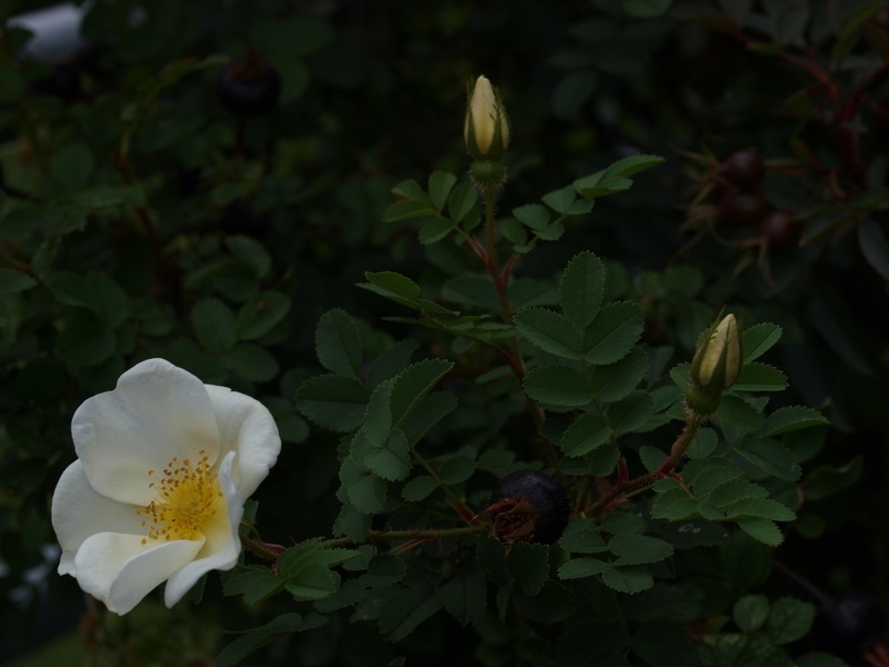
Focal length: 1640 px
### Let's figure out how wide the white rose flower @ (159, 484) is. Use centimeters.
Around 4.3 cm.

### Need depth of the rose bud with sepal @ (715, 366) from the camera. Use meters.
Around 0.270 m.

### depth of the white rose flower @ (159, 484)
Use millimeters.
Around 306 mm.

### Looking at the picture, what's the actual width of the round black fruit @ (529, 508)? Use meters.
Around 0.014 m.

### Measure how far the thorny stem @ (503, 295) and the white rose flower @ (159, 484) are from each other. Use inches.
Around 2.9 in.

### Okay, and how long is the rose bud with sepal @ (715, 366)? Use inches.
Around 0.7 in.

